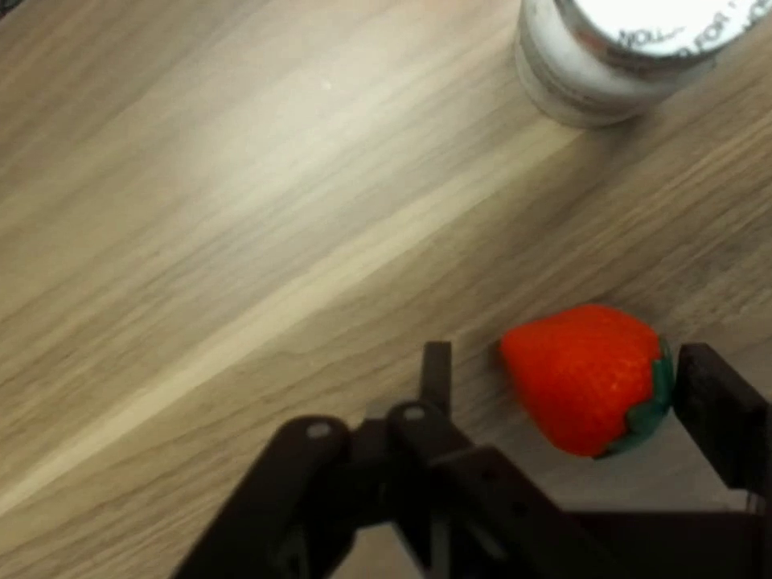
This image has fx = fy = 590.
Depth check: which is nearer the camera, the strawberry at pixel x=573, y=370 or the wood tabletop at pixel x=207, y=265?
The strawberry

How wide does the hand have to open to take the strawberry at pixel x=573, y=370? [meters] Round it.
0.04 m

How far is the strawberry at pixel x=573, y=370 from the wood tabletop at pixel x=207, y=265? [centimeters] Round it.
12 cm

